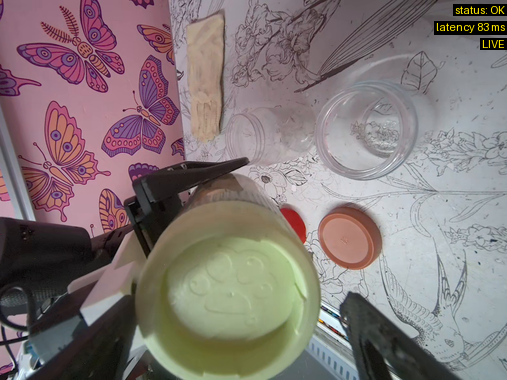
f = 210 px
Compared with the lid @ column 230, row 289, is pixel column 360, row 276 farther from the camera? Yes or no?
yes

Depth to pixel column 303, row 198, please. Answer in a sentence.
I'd say 37.7 cm.

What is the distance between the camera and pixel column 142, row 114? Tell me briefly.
Close to 60.9 cm.

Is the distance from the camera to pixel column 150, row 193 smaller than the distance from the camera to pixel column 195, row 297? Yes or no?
no

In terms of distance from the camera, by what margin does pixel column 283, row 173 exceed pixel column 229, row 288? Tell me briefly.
About 30.4 cm.

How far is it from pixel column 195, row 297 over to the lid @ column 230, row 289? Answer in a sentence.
I get 1.5 cm.

